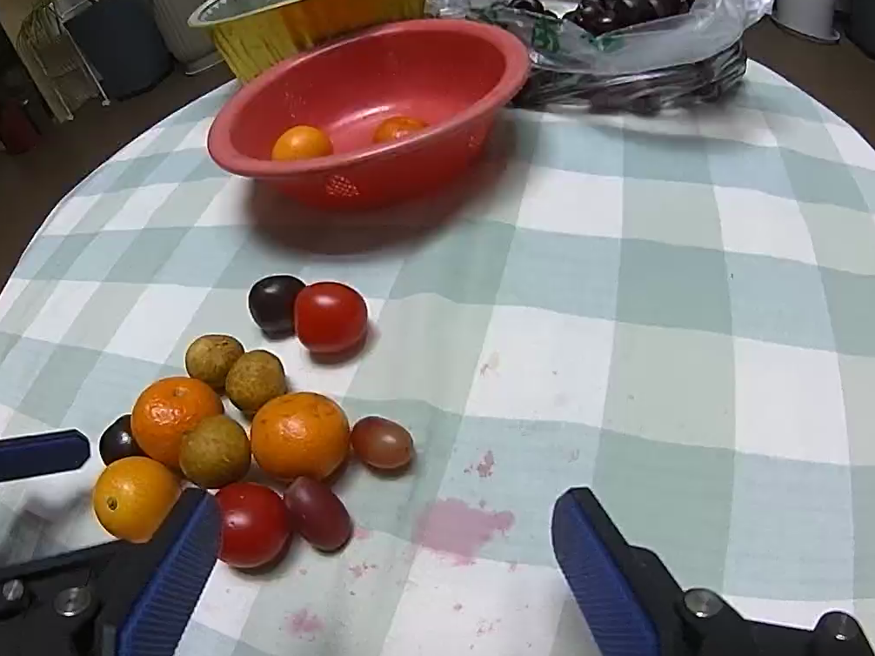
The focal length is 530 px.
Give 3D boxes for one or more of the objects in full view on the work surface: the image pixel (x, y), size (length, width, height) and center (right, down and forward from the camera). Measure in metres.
1. red grape: [318, 515]; [0.022, 0.017, 0.020]; [-0.039, 0.066, 0.174] m
2. red tomato: [330, 317]; [0.029, 0.022, 0.027]; [-0.044, -0.001, 0.226] m

